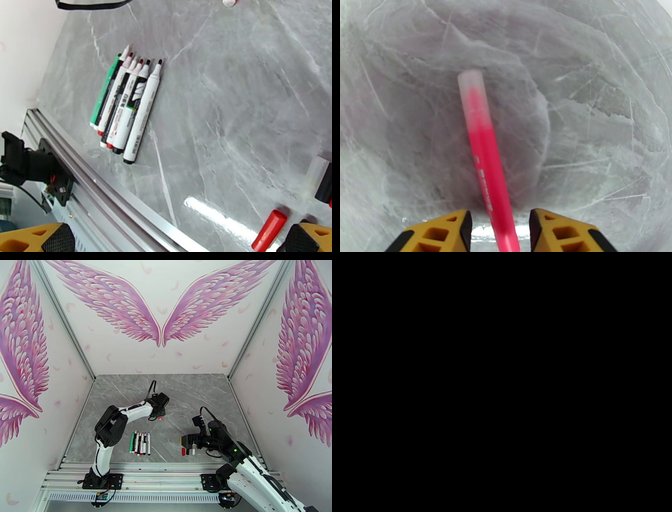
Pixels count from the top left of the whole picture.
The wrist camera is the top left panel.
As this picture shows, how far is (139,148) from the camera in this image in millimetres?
327

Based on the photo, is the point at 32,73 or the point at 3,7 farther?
the point at 32,73

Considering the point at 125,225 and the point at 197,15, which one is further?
the point at 125,225

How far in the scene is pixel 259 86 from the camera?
0.758 feet

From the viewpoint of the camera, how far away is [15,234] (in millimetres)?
73

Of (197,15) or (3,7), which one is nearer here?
(197,15)

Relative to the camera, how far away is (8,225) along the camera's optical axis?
640 millimetres

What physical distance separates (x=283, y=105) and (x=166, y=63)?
165 mm

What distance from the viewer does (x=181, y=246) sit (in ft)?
0.85

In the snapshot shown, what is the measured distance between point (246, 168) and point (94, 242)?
27.5 centimetres

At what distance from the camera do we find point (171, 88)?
0.31 meters

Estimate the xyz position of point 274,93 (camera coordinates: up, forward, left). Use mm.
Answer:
(29, 219, -100)

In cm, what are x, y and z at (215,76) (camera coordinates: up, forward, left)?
(5.3, 26.7, -5.3)

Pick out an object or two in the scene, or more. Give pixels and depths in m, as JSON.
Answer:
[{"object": "aluminium rail", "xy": [111, 204], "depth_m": 0.351}]

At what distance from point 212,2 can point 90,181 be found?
32.4 cm

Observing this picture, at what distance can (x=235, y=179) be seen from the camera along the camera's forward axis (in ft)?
0.76

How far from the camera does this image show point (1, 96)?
0.63m

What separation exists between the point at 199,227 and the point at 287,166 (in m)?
0.11
